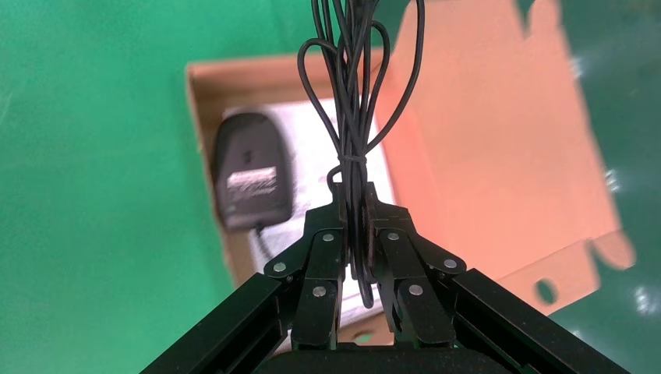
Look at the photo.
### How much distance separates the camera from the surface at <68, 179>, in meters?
The surface at <68, 179> sits about 0.244 m away.

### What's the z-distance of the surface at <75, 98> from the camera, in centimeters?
It's 25.3 cm away.

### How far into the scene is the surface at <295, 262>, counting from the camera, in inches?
Estimated at 4.1 in.

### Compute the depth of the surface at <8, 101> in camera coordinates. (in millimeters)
Somewhere near 237 mm.

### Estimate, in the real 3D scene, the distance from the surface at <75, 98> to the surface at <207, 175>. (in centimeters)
roughly 11.2 cm

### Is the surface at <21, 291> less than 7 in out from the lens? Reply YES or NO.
NO

